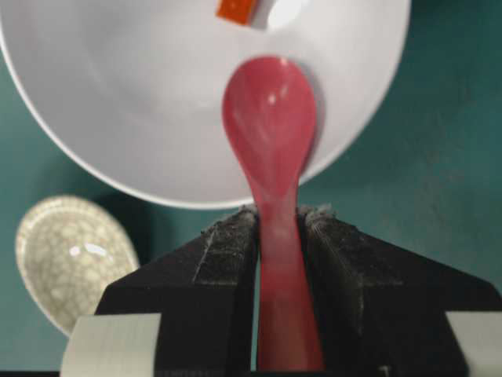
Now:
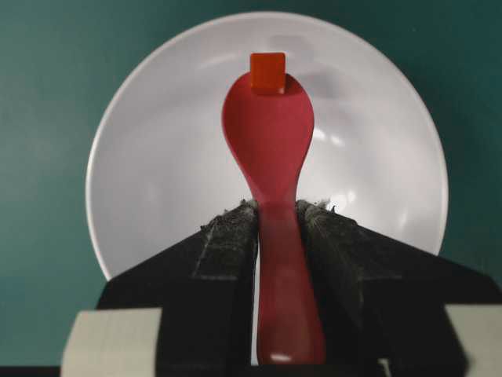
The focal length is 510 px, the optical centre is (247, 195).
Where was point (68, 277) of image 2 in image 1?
[13, 126]
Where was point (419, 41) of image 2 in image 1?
out of view
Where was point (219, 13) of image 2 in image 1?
out of view
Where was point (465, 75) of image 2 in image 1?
out of view
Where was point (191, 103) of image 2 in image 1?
out of view
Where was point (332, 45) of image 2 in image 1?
out of view
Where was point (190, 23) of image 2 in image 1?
out of view
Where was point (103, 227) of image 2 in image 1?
[21, 52]
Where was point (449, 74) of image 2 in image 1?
out of view
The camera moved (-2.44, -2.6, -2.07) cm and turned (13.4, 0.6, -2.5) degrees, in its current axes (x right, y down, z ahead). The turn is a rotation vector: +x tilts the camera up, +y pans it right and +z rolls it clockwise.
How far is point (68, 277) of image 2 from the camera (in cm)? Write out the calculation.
In image 1: (13, 126)
Lens distortion: small
With the camera's turn undone = (13, 126) rotated by (-13.4, -0.6, 2.5) degrees = (9, 236)
Parallax in x = 9 - 68 = -59 px
Pixels from centre = 9 - 247 = -238 px
Depth = (focal length * move right - pixels from centre * move ahead) / parallax = (510 * (-2.44) - (-238) * (-2.07)) / (-59) = (-1244.4 - 492.66) / (-59) = -1737.06 / (-59) = 29.4 cm
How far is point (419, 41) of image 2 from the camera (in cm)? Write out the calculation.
In image 1: out of view, so can't triangulate
Depth by eye: about 27.4 cm
